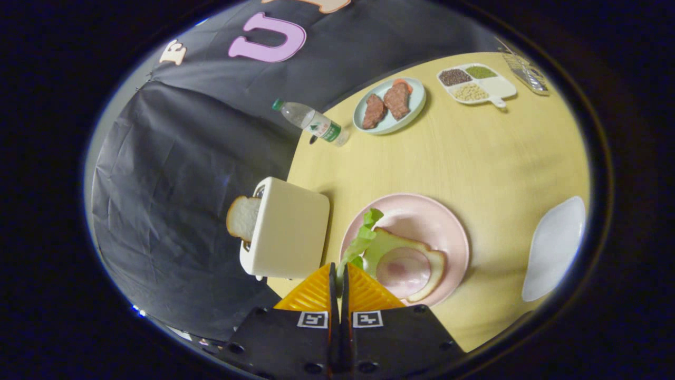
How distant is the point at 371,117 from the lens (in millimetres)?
375

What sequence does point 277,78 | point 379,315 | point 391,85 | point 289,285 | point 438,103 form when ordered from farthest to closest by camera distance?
point 277,78 > point 289,285 > point 391,85 > point 438,103 > point 379,315

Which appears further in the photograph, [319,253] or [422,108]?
[319,253]

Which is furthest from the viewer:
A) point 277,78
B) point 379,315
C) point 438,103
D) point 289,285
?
point 277,78

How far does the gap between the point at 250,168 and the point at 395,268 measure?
782 millimetres

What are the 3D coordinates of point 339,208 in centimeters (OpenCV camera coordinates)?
(-0.8, 2.9, 38.4)

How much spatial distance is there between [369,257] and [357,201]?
0.140 m

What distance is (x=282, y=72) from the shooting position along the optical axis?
0.478m

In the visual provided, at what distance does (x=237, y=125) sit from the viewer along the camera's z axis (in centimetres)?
66.5

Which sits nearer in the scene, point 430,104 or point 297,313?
point 297,313

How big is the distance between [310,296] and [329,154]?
46.6 cm

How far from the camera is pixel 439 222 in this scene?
8.08 inches

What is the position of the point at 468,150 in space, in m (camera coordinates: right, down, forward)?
(0.196, -0.083, 0.208)

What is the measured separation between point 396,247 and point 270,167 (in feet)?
2.480

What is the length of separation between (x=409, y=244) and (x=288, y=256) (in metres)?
0.223

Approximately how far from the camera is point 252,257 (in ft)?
0.855

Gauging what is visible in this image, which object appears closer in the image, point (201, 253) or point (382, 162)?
point (382, 162)

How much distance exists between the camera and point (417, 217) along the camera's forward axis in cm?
23.4

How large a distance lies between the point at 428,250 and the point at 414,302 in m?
0.087

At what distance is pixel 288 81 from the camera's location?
530 mm

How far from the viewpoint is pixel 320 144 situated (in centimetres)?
56.9

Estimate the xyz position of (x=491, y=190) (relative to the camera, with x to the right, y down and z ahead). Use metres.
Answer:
(0.201, -0.010, 0.169)

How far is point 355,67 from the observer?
1.508ft
